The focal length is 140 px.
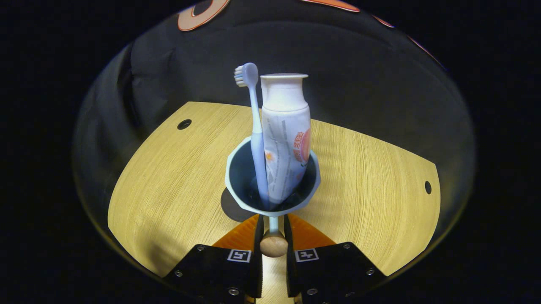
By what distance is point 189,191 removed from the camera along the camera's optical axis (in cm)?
22.8

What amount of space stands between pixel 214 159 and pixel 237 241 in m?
0.229

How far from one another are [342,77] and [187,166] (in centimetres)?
39.7

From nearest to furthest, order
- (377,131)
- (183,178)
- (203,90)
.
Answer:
(183,178) < (377,131) < (203,90)

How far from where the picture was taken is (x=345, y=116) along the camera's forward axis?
29.9 cm

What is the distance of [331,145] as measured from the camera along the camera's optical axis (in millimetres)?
305

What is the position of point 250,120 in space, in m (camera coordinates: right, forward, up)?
(-0.060, 0.372, 0.115)

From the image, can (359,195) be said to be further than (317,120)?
No

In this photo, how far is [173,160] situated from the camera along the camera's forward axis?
0.279 m

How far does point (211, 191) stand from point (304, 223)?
185 millimetres

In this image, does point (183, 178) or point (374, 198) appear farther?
point (183, 178)

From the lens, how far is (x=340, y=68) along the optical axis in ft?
0.596

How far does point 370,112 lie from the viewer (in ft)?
0.800

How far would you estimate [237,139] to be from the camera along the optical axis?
0.321 meters

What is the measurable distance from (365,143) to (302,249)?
0.354 m

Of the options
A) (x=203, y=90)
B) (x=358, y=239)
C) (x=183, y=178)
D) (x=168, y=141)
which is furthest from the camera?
(x=203, y=90)

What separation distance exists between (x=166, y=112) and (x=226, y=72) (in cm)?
36.6

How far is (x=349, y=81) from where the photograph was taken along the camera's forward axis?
7.94 inches

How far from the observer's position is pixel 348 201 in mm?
214

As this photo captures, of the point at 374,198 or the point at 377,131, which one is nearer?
the point at 374,198

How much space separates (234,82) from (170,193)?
0.356m

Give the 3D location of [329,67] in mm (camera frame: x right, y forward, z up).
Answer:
(112, 192, 194)

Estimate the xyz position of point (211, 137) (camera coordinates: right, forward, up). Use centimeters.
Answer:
(-15.6, 32.8, 5.3)
